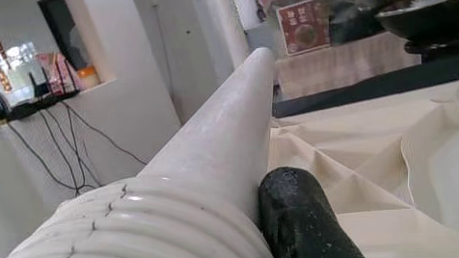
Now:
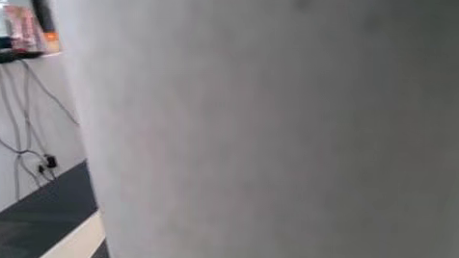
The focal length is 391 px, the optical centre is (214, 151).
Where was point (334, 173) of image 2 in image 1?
out of view
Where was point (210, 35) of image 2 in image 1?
out of view
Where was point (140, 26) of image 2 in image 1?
out of view
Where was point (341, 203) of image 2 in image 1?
out of view
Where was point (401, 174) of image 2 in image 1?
out of view
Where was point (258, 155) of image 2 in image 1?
out of view
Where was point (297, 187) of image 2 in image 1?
out of view
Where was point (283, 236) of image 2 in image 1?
out of view
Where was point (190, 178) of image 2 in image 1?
out of view
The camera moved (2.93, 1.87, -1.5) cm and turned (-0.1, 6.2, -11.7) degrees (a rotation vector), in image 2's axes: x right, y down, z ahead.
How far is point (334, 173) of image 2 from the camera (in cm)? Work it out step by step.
Match in image 1: out of view, so can't triangulate
Depth by eye ~ 5.2 cm
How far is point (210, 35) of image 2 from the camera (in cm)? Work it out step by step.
Match in image 1: out of view, so can't triangulate
Depth by eye ~ 4.9 cm
